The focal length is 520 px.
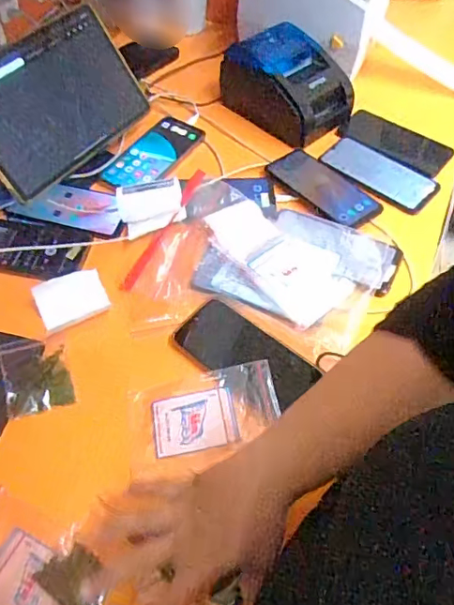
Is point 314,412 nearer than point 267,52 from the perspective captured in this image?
Yes

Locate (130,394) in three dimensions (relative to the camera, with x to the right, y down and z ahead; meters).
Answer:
(-0.104, 0.100, 0.570)

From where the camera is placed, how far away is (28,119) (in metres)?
0.68

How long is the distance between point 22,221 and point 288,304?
14.88 inches

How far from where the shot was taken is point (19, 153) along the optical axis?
67.8 cm

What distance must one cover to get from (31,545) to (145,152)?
0.54 meters

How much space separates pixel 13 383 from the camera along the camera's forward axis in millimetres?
565

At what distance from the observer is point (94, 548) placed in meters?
0.47

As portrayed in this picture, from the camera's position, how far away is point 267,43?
0.77 metres

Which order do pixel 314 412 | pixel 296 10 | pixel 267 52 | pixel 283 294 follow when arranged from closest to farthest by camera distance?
1. pixel 314 412
2. pixel 283 294
3. pixel 267 52
4. pixel 296 10

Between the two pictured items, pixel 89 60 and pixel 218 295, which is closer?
pixel 218 295

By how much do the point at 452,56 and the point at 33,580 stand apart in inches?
61.58

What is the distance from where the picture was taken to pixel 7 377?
1.865ft

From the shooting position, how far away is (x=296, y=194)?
0.73 m

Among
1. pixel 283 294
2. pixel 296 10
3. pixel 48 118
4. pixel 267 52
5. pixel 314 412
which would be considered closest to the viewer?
pixel 314 412

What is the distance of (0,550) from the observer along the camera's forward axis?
47.6cm

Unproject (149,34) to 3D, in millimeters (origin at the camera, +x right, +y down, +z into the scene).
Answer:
(-171, -593, 1134)

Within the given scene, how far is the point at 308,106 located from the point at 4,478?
0.65 metres

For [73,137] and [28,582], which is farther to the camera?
[73,137]

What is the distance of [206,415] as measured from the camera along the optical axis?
54.3 centimetres

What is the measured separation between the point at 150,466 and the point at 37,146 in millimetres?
444

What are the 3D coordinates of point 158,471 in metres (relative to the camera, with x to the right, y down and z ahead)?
(-0.067, 0.165, 0.517)
